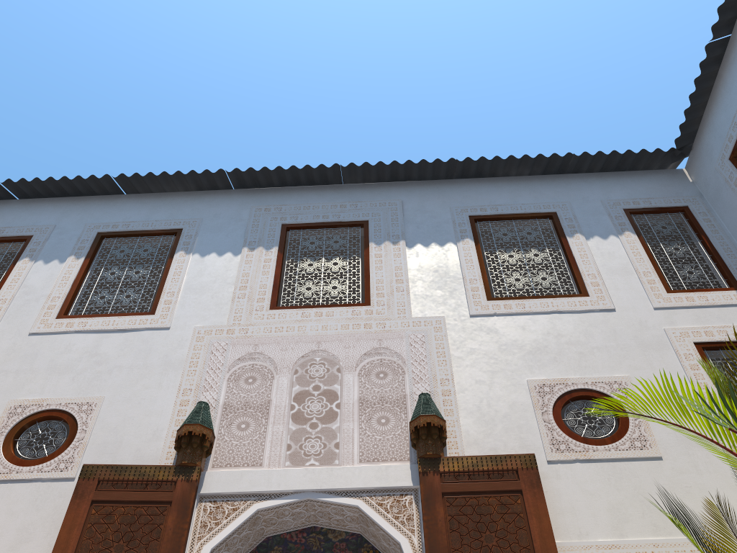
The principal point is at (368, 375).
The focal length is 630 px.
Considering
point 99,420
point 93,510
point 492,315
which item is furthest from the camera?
point 492,315

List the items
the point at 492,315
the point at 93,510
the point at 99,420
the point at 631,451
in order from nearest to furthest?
the point at 93,510 → the point at 631,451 → the point at 99,420 → the point at 492,315

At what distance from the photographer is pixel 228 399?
351 centimetres

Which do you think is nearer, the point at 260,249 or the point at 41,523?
the point at 41,523

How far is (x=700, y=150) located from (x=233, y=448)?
408 centimetres

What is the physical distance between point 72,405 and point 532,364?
2.61 m

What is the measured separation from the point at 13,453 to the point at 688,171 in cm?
507

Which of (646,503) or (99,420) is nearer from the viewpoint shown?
(646,503)

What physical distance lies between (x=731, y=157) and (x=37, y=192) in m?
5.28

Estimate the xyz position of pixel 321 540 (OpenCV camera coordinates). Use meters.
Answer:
(-0.24, 0.83, 3.20)

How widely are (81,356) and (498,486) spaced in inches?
101

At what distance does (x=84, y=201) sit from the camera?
504 cm

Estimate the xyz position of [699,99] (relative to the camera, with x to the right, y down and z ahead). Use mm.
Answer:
(2406, -2010, 4586)

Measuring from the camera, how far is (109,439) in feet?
11.0

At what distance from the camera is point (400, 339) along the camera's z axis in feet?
12.4

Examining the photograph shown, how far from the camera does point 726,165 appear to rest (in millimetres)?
4378

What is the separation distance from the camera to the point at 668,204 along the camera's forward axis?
15.2ft

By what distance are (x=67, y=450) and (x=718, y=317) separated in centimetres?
380

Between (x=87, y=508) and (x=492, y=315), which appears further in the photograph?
(x=492, y=315)

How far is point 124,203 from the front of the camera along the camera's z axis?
500 centimetres

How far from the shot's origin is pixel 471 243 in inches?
174

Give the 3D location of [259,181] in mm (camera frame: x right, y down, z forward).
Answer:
(-880, -1567, 5087)

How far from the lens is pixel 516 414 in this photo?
3.36 m
